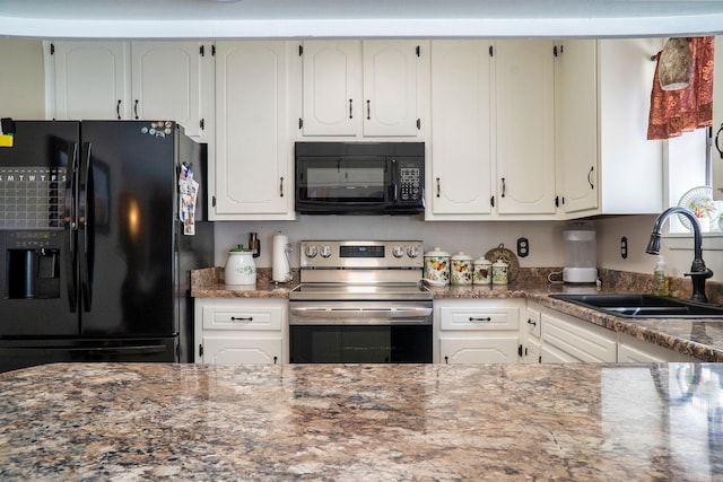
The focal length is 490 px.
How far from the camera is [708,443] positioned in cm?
51

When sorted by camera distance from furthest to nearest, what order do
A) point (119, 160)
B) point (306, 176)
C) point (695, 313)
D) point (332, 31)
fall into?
point (306, 176) → point (119, 160) → point (695, 313) → point (332, 31)

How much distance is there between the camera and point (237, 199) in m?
2.87

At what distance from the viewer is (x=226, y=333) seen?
8.63 ft

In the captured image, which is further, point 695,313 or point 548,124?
point 548,124

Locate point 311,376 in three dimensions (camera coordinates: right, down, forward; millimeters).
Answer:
(-82, 220, 789)

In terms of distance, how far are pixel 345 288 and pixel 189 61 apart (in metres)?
1.63

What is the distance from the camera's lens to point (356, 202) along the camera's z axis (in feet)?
9.32

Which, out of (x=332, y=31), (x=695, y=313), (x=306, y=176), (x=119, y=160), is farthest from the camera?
(x=306, y=176)

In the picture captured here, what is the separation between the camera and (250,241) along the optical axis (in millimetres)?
3123

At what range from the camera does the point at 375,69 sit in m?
2.87

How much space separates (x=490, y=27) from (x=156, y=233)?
2.17 meters

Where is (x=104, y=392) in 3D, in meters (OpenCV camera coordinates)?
(-0.38, 0.22, 0.71)

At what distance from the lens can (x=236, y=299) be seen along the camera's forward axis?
2627 millimetres

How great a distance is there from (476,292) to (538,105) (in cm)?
119

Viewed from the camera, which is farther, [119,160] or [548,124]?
[548,124]

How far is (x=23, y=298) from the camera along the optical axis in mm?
2369

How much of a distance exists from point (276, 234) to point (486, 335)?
1431 millimetres

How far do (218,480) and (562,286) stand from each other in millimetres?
2757

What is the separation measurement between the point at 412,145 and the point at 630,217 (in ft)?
4.12

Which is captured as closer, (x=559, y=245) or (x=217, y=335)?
(x=217, y=335)

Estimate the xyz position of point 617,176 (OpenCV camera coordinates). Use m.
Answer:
(1.21, -0.31, 2.31)

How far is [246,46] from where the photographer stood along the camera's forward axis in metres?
2.86
